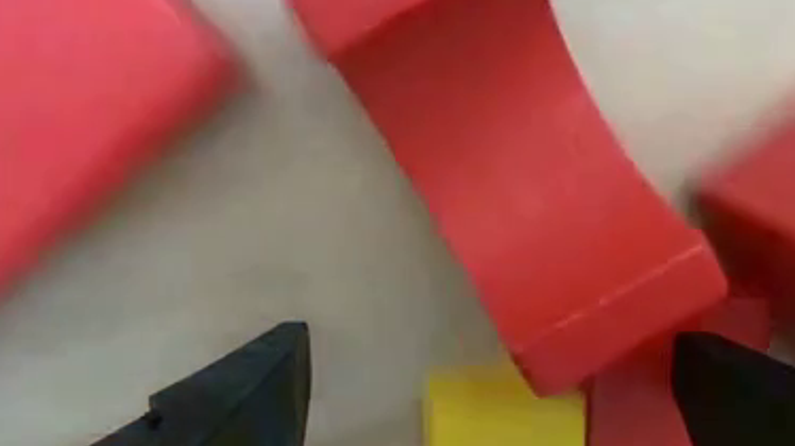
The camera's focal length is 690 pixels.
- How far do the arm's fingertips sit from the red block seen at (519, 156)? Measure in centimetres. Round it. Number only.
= 4
